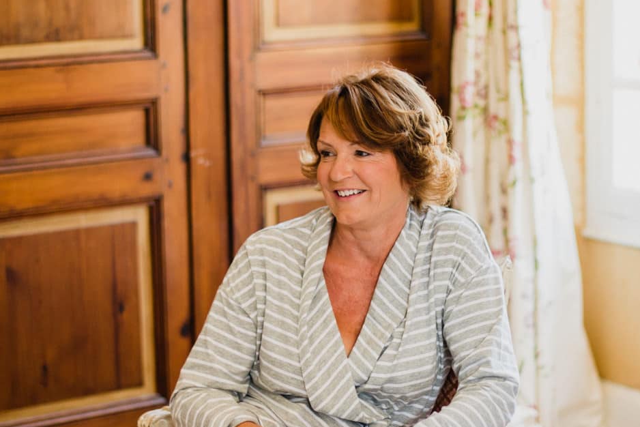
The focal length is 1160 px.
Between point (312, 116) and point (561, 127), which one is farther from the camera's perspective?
point (561, 127)

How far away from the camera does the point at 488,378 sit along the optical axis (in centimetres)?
213

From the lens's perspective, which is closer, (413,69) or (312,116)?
(312,116)

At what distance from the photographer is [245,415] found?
209 centimetres

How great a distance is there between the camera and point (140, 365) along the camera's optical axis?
3.23 m

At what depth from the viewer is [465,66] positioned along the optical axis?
346 cm

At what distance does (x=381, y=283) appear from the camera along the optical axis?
2.20 metres

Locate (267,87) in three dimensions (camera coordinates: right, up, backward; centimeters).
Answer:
(-15, 36, -330)

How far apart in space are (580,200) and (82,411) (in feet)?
5.49

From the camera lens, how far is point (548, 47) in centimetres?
346

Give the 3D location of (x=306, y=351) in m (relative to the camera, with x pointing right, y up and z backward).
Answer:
(-0.03, -0.26, -2.16)

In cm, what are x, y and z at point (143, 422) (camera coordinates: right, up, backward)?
(-33, -39, -216)

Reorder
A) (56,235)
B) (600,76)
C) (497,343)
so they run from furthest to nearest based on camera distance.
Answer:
(600,76) → (56,235) → (497,343)

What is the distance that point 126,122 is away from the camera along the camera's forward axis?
3.13 m

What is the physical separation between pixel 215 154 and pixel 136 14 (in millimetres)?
452

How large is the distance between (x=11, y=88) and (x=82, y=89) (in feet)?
0.62

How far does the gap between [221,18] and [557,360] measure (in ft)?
4.75

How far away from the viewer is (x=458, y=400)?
210cm

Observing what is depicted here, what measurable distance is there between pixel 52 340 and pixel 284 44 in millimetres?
1057

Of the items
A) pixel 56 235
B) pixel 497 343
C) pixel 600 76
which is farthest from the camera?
pixel 600 76

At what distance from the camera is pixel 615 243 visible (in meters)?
3.56

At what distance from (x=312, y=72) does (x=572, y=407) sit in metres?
1.29

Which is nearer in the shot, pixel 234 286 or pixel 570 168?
pixel 234 286
